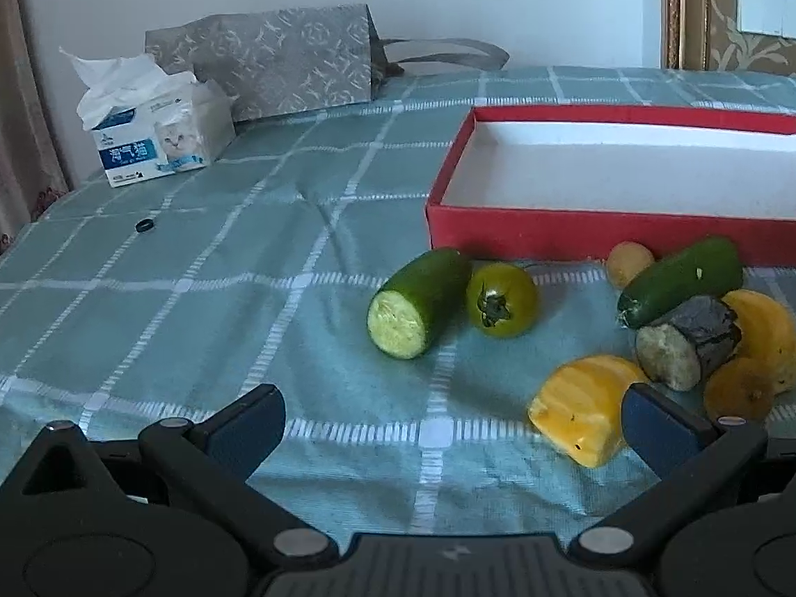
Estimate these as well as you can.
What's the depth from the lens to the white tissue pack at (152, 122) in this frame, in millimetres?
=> 444 millimetres
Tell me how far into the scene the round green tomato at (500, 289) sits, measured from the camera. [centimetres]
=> 23.1 centimetres
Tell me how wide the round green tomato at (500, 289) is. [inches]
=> 1.3 inches
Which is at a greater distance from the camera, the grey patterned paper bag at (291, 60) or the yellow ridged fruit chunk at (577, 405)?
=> The grey patterned paper bag
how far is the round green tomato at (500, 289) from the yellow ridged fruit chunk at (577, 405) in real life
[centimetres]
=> 6.9 centimetres
